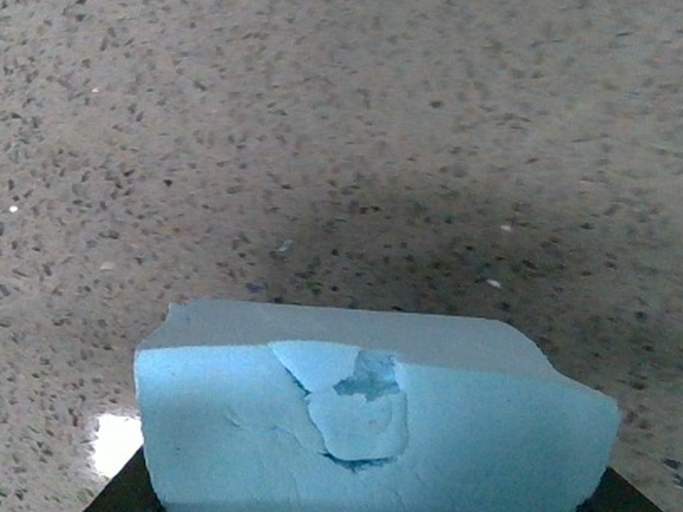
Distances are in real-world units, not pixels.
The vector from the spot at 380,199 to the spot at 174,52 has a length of 63 mm.
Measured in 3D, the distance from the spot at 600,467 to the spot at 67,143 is 141 mm.
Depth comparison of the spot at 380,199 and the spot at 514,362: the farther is the spot at 380,199.
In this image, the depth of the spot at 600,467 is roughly 83 mm.
